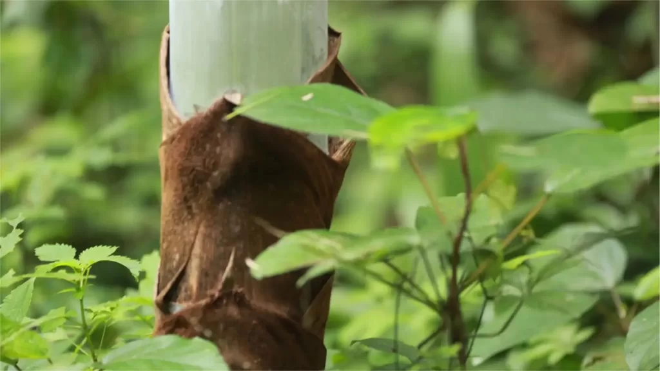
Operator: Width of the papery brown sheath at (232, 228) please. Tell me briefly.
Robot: 11.7 centimeters
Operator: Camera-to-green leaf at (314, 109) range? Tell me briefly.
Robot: 68.4 centimeters or so.
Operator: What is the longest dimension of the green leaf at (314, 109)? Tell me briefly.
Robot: Estimated 10.5 centimeters.
